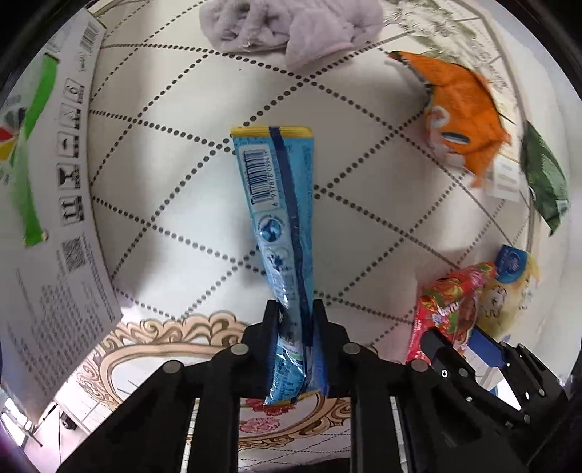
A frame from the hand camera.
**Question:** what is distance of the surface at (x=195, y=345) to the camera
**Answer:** 117 mm

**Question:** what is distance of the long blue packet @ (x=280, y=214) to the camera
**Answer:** 81 mm

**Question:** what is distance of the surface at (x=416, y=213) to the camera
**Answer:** 109 mm

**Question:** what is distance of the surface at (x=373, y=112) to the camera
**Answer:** 93 mm

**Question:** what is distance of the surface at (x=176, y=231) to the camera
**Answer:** 99 mm

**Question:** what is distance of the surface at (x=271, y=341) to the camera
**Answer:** 77 mm

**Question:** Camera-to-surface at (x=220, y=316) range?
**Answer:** 113 mm

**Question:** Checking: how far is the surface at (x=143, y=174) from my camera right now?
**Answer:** 89 mm

